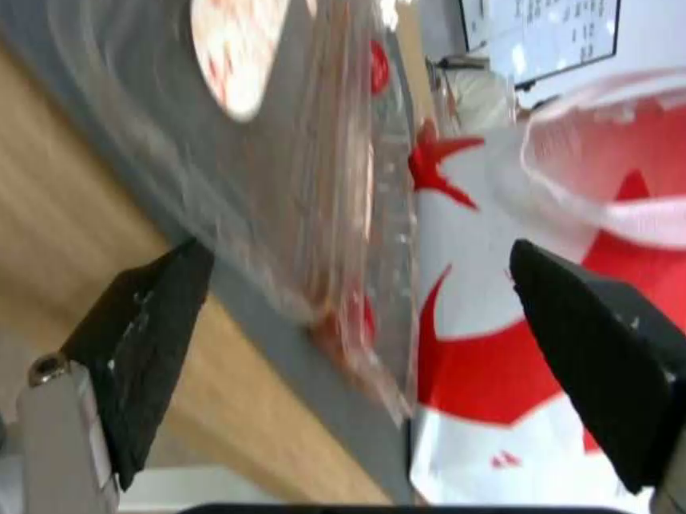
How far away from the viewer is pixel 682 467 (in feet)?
0.243

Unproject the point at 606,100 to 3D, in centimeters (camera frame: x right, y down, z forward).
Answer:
(20.9, -9.4, 31.1)

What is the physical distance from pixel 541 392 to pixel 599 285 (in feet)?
0.675

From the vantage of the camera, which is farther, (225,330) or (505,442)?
(505,442)

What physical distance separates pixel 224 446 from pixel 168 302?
5.3cm

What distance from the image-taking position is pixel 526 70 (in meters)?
3.018

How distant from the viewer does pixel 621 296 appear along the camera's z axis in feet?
0.296

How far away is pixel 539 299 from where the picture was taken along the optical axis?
11.1 centimetres

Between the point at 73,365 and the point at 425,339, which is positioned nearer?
the point at 73,365

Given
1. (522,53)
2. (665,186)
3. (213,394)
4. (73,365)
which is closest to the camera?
(73,365)

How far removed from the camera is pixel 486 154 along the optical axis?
35.7 cm

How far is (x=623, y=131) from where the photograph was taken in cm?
29.4

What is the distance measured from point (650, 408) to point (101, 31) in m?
0.137

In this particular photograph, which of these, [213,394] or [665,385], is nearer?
[665,385]

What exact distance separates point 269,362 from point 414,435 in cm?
19.1

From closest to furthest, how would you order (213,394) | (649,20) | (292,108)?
(213,394), (292,108), (649,20)

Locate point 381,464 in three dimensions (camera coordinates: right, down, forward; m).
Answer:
(0.024, 0.098, 0.245)

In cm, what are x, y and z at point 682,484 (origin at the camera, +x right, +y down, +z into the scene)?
(6.3, 3.2, 7.4)

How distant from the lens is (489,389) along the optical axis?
0.285 meters

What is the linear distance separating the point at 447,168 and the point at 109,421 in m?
0.354

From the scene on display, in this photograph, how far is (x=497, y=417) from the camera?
0.935 ft

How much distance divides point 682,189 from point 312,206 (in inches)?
9.58

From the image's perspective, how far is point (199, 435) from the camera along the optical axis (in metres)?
0.120
